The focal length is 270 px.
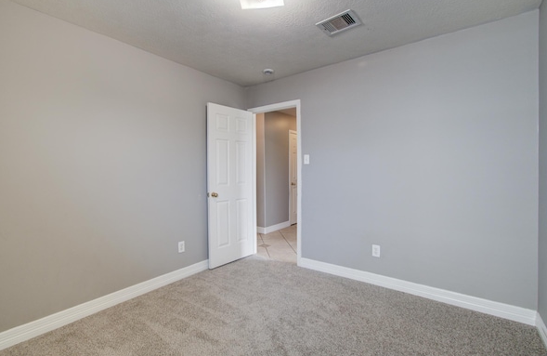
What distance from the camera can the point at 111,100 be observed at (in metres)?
2.45

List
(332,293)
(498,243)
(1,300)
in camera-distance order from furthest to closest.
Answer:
1. (332,293)
2. (498,243)
3. (1,300)

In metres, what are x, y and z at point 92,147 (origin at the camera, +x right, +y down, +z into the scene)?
(-1.59, -0.27, 2.33)

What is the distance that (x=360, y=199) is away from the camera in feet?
9.65

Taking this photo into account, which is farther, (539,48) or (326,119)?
(326,119)

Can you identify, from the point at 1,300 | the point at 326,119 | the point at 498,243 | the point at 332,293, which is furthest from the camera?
the point at 326,119

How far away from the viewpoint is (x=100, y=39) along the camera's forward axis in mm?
2350

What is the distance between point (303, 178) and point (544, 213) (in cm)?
214

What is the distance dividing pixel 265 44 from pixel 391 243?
236 centimetres

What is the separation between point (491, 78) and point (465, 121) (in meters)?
0.37

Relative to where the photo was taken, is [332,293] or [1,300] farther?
[332,293]

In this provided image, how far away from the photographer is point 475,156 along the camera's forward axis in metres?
2.31

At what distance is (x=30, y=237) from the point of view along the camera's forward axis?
2.00m

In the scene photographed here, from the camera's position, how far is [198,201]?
3.25 m

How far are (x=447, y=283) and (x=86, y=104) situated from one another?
3.57 metres

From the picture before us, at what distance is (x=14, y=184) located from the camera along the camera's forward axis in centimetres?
192

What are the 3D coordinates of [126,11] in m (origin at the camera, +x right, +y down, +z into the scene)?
(-1.12, -1.27, 2.00)

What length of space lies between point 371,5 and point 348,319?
244 cm

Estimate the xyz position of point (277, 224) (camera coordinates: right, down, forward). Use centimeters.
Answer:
(8, 94, 545)

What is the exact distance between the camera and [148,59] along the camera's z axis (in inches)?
107

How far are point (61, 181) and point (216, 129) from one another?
5.54ft

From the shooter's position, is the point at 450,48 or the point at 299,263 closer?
the point at 450,48

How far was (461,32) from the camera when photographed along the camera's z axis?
7.61 feet
